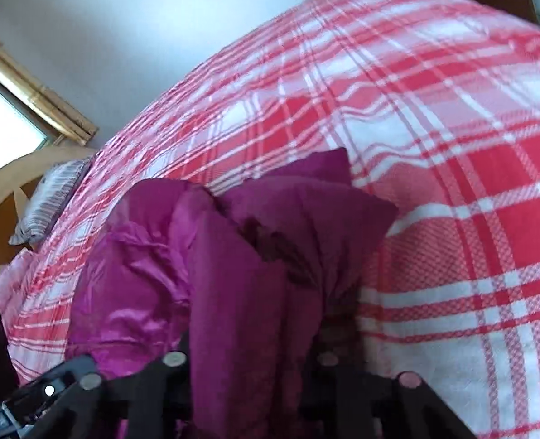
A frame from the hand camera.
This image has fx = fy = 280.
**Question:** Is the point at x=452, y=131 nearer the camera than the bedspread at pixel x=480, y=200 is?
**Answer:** no

